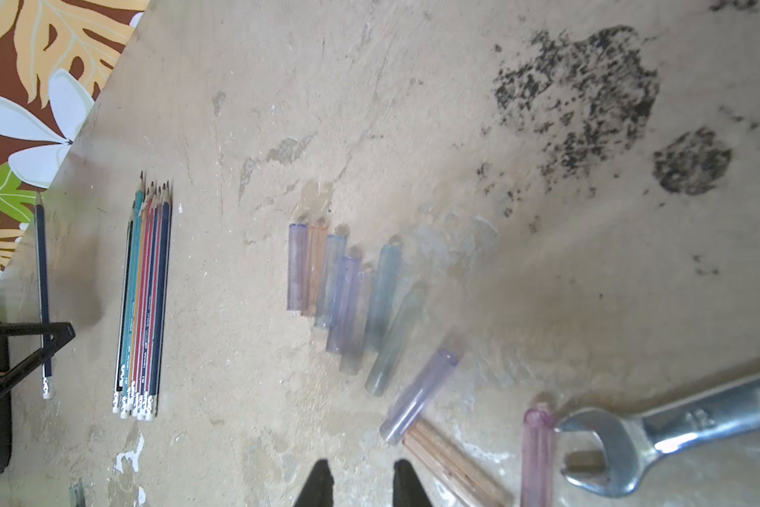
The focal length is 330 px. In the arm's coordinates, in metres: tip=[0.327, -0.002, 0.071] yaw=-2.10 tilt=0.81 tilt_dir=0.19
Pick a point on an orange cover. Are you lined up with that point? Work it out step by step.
Orange cover: at (456, 475)
Spot straight below the gripper: (441, 429)
Error right in the picture ~ 0.006 m
Error up in the picture ~ -0.017 m
Picture right, in the arm's axes = (cos(yaw), sin(yaw)) = (cos(-2.10), sin(-2.10)) = (-0.505, -0.863)
Picture up, in the arm's axes = (-sin(yaw), cos(yaw)) = (0.863, -0.505)
Move = error right * picture right + error up * picture up = 0.006 * (-0.505, -0.863) + (-0.017) * (0.863, -0.505) = (-0.018, 0.003) m
Target = tip + move = (0.327, -0.002) + (-0.018, 0.003) = (0.309, 0.001) m
Distance to move = sqrt((-0.018)**2 + 0.003**2) = 0.018 m
Lined up (within 0.02 m)? 0.018 < 0.02, so yes
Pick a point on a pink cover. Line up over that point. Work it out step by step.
Pink cover: at (536, 483)
Spot straight below the gripper: (441, 429)
Error right in the picture ~ 0.037 m
Error up in the picture ~ -0.013 m
Picture right, in the arm's axes = (cos(yaw), sin(yaw)) = (cos(-2.10), sin(-2.10)) = (-0.505, -0.863)
Picture up, in the arm's axes = (-sin(yaw), cos(yaw)) = (0.863, -0.505)
Move = error right * picture right + error up * picture up = 0.037 * (-0.505, -0.863) + (-0.013) * (0.863, -0.505) = (-0.030, -0.025) m
Target = tip + move = (0.327, -0.002) + (-0.030, -0.025) = (0.297, -0.027) m
Distance to move = sqrt((-0.030)**2 + (-0.025)**2) = 0.039 m
Lined up already (within 0.02 m)? 0.039 >= 0.02, so no
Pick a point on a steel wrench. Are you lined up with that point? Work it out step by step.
Steel wrench: at (684, 437)
Spot straight below the gripper: (441, 429)
Error right in the picture ~ 0.078 m
Error up in the picture ~ 0.010 m, after correcting for the viewing angle (in raw pixels, the point is below the landing spot)
Picture right, in the arm's axes = (cos(yaw), sin(yaw)) = (cos(-2.10), sin(-2.10)) = (-0.505, -0.863)
Picture up, in the arm's axes = (-sin(yaw), cos(yaw)) = (0.863, -0.505)
Move = error right * picture right + error up * picture up = 0.078 * (-0.505, -0.863) + 0.010 * (0.863, -0.505) = (-0.031, -0.072) m
Target = tip + move = (0.327, -0.002) + (-0.031, -0.072) = (0.296, -0.074) m
Distance to move = sqrt((-0.031)**2 + (-0.072)**2) = 0.078 m
Lined up (within 0.02 m)? 0.078 >= 0.02, so no
